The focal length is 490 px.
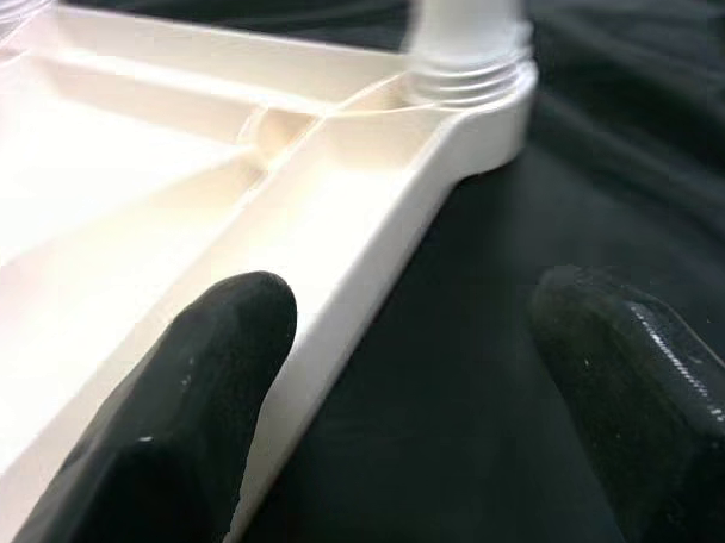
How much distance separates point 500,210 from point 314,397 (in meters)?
0.099

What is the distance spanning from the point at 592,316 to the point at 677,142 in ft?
0.514

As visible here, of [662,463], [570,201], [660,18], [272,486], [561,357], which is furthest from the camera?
[660,18]

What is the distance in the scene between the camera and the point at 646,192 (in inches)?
6.95

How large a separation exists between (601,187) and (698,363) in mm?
138

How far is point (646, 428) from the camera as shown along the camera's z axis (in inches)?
2.47

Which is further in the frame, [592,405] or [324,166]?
[324,166]

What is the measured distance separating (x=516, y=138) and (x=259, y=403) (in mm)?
158

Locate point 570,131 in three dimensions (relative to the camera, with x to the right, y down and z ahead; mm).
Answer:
(88, -59, 203)

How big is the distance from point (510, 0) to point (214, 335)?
6.72 inches

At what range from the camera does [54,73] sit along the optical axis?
27.8cm

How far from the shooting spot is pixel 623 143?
19.4cm

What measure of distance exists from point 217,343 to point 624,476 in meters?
0.060

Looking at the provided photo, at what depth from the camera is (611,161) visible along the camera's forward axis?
0.621 ft

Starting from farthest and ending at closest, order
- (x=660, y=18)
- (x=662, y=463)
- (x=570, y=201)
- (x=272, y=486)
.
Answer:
(x=660, y=18) > (x=570, y=201) > (x=272, y=486) > (x=662, y=463)

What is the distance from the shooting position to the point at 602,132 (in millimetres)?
199

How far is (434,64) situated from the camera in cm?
18.7

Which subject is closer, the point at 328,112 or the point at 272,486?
the point at 272,486

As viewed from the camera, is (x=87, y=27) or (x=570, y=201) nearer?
(x=570, y=201)

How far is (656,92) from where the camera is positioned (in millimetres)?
210

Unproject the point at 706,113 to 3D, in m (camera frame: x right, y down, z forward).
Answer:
(0.141, -0.065, 0.196)

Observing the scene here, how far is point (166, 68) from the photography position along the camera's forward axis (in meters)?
0.261

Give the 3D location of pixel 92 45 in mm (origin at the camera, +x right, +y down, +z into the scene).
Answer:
(-159, -133, 289)
